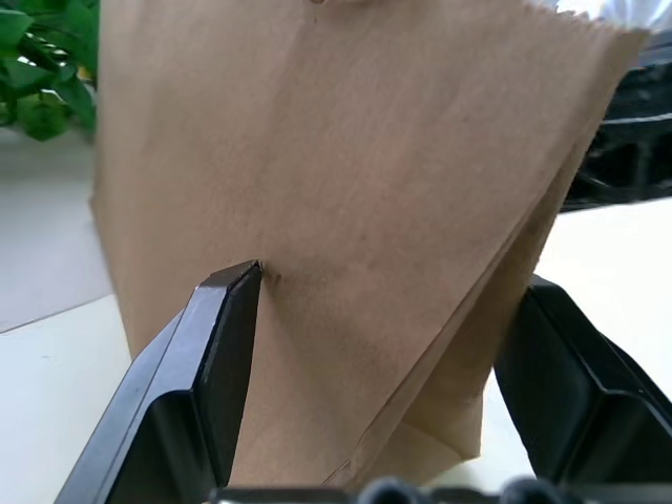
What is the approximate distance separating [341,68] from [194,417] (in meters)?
0.069

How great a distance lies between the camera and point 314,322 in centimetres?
9.4

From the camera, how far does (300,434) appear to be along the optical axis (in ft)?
0.328

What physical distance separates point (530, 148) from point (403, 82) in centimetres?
2.6

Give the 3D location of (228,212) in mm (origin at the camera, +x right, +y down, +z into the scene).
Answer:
(-30, -11, 114)

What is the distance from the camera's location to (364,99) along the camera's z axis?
3.13 inches

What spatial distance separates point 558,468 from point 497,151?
54mm

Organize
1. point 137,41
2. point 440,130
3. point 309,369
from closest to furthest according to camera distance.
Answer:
point 440,130 < point 309,369 < point 137,41

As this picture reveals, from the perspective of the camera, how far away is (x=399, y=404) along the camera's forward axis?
0.268ft

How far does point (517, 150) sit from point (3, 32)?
30.7cm

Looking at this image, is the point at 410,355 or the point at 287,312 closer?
the point at 410,355

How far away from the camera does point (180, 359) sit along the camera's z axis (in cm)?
6.4

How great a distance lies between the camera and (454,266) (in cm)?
7.0

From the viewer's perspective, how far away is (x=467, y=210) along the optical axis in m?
0.067

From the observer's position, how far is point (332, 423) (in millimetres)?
92

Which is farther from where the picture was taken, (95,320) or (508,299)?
(95,320)

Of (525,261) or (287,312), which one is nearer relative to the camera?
(525,261)

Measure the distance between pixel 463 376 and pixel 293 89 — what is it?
7.2cm

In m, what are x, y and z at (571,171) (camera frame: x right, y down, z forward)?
(0.035, -0.012, 0.060)

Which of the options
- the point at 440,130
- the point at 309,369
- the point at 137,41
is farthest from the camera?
the point at 137,41

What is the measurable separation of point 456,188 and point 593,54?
26 millimetres

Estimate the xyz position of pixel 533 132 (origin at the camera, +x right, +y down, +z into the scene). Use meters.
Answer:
(0.029, -0.018, 0.060)

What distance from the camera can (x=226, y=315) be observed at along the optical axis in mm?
72
